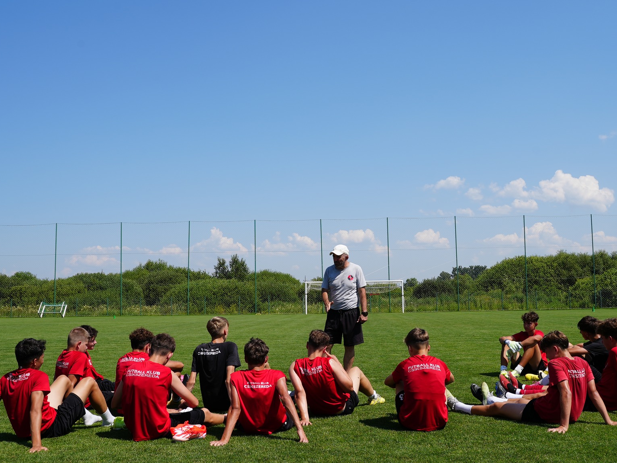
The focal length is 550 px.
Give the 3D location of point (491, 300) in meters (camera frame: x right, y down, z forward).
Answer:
(12.83, 4.88, 37.63)

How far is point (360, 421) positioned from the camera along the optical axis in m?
5.88

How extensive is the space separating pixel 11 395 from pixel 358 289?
4.52 m

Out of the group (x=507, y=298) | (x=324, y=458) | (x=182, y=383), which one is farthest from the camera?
(x=507, y=298)

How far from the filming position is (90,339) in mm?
6457

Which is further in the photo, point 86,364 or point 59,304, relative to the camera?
point 59,304

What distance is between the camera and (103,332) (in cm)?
1953

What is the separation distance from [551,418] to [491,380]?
267 cm

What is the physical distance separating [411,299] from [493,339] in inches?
941

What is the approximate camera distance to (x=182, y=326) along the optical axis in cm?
2364

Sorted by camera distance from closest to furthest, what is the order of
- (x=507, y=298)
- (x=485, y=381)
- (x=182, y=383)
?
(x=182, y=383), (x=485, y=381), (x=507, y=298)

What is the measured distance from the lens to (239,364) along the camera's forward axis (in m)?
6.10

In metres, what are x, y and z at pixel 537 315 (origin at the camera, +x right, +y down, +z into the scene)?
(3.45, 1.27, 8.04)

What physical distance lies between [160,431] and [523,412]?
145 inches

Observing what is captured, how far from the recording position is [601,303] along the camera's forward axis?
1416 inches

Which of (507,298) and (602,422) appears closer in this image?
(602,422)

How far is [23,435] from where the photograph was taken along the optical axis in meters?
5.34

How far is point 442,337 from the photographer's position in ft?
49.8

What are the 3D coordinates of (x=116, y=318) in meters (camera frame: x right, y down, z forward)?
(-11.07, 5.07, 32.36)

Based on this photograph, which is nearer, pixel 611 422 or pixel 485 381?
pixel 611 422

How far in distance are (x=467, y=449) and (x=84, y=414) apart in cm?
394

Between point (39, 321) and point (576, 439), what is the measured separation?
30.7 metres

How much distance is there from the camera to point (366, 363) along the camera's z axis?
1026 cm
